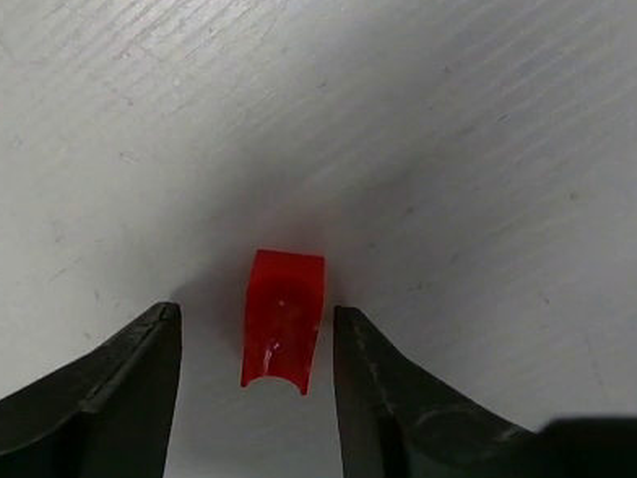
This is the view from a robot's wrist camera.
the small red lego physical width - 16 millimeters
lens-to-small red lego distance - 140 millimeters
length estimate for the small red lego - 28 millimeters
